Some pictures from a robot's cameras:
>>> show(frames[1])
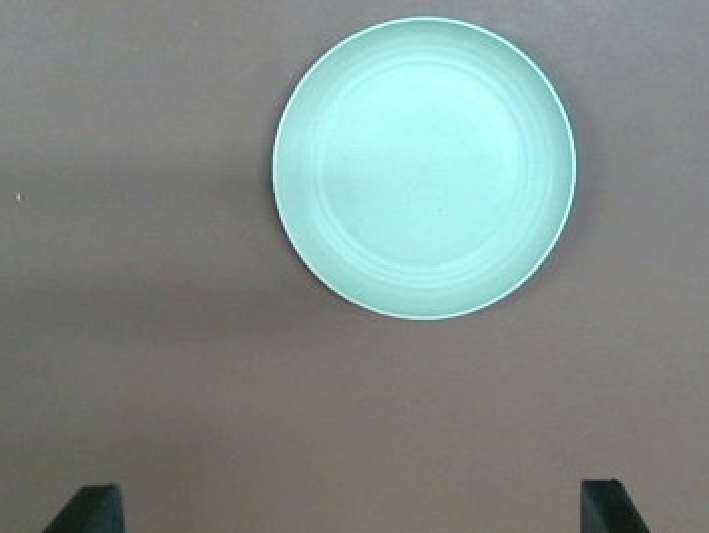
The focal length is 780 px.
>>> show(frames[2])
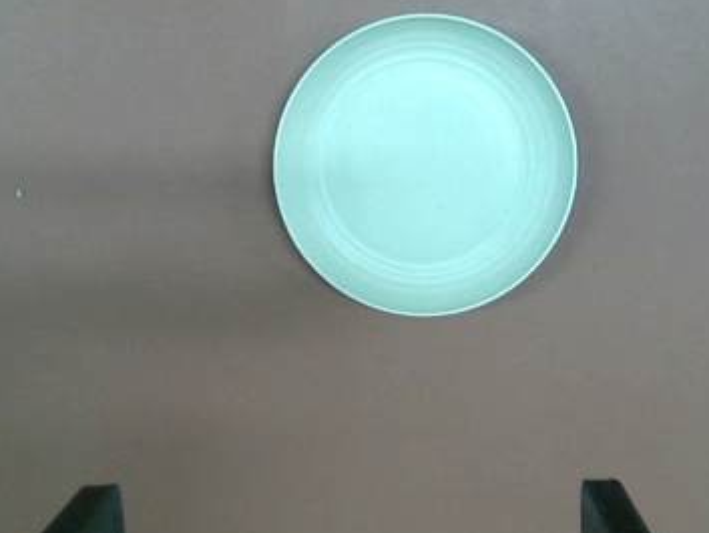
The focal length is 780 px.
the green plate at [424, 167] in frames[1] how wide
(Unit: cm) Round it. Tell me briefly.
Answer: Probably around 23 cm.
